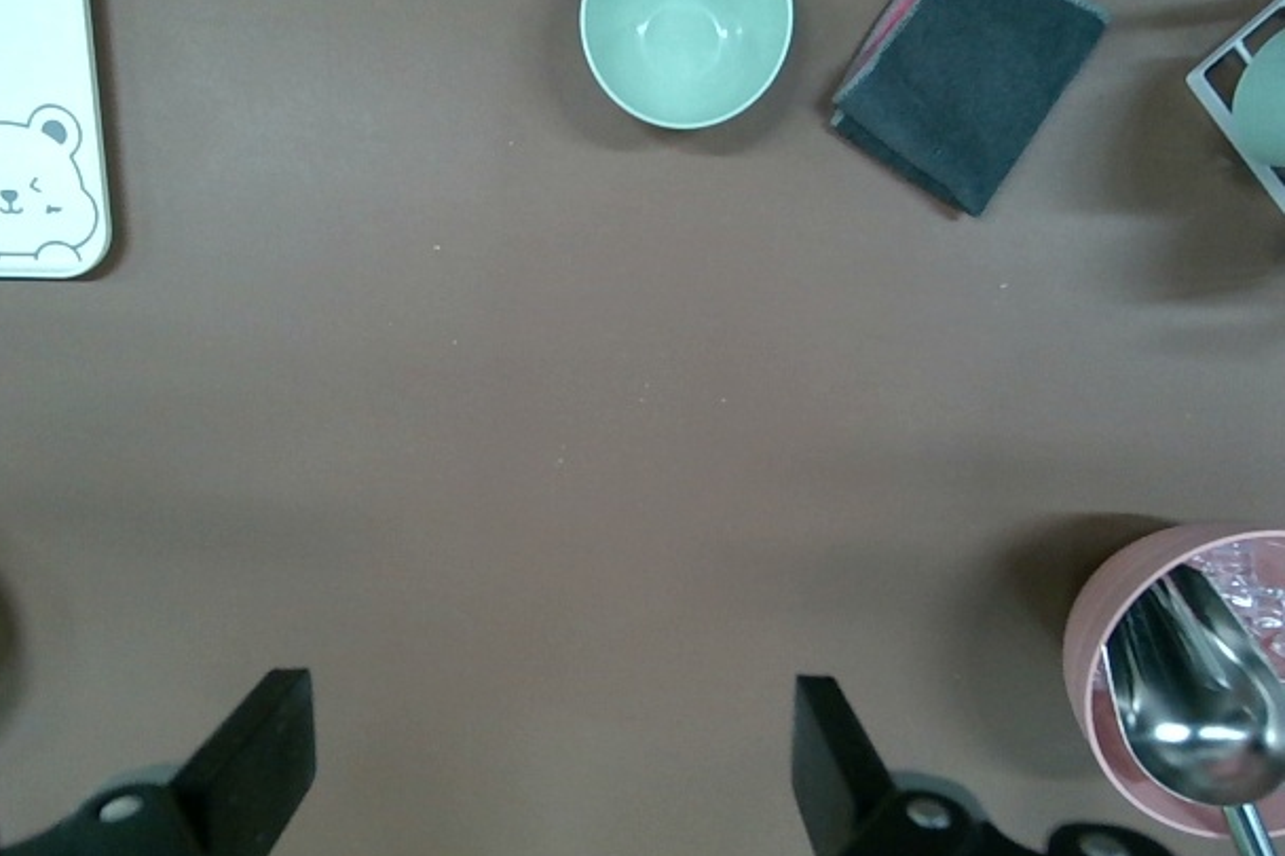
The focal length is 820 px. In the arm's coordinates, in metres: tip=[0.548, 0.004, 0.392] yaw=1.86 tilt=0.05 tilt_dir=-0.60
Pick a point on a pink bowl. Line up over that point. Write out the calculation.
Pink bowl: at (1123, 578)
Going straight down, the gripper lands at: (616, 398)
Error right in the image ~ 0.303 m
Error up in the image ~ -0.098 m
Image right, in the arm's axes = (cos(yaw), sin(yaw)) = (cos(1.86), sin(1.86)) = (-0.285, 0.958)
Image up, in the arm's axes = (-sin(yaw), cos(yaw)) = (-0.958, -0.285)
Move = error right * image right + error up * image up = 0.303 * (-0.285, 0.958) + (-0.098) * (-0.958, -0.285) = (0.008, 0.318) m
Goal = tip + move = (0.548, 0.004) + (0.008, 0.318) = (0.556, 0.322) m
Length of the move = sqrt(0.008**2 + 0.318**2) = 0.318 m
Lined up to begin with (within 0.02 m)? 0.318 >= 0.02, so no
